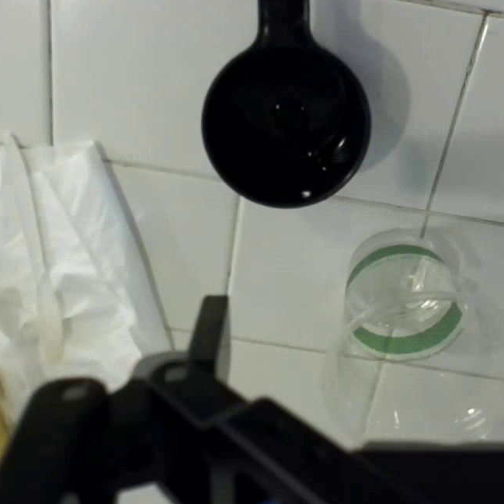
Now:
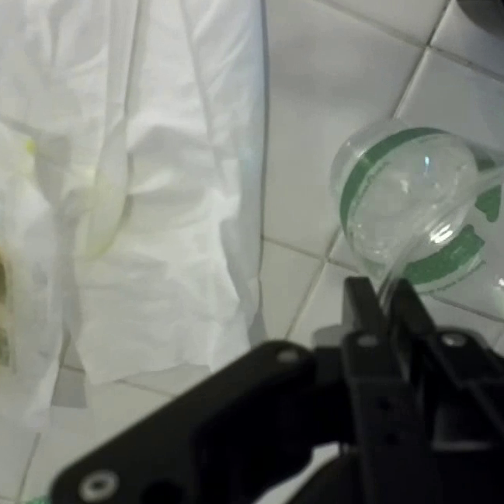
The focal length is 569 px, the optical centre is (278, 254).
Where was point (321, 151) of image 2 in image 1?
[190, 264]
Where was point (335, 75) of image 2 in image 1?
[182, 214]
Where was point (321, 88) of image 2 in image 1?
[174, 224]
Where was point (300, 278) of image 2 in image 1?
hidden
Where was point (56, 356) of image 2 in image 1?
hidden
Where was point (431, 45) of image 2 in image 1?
hidden
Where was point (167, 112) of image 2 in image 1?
[71, 264]
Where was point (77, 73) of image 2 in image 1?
[8, 248]
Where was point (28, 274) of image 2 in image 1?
[13, 380]
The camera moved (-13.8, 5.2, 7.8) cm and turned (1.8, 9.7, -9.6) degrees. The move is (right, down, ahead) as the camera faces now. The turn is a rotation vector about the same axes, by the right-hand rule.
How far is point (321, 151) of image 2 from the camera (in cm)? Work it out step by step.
Same point in image 1: (190, 264)
Lens distortion: small
With the camera's turn undone = (190, 264) rotated by (-1.8, -9.7, 9.6) degrees = (86, 259)
Disparity in x = 86 - 321 = -235 px
Pixels from centre = 86 - 278 = -192 px
Depth = (focal length × move right - pixels from centre × move ahead) / disparity = (569 × (-13.8) - (-192) × 7.8) / (-235) = (-7852.2 - (-1497.6)) / (-235) = -6354.6 / (-235) = 27.0 cm
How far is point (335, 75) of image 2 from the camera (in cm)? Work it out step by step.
Same point in image 1: (182, 214)
Lens distortion: small
With the camera's turn undone = (182, 214) rotated by (-1.8, -9.7, 9.6) degrees = (87, 206)
Disparity in x = 87 - 335 = -248 px
Pixels from centre = 87 - 278 = -191 px
Depth = (focal length × move right - pixels from centre × move ahead) / disparity = (569 × (-13.8) - (-191) × 7.8) / (-248) = (-7852.2 - (-1489.8)) / (-248) = -6362.4 / (-248) = 25.7 cm
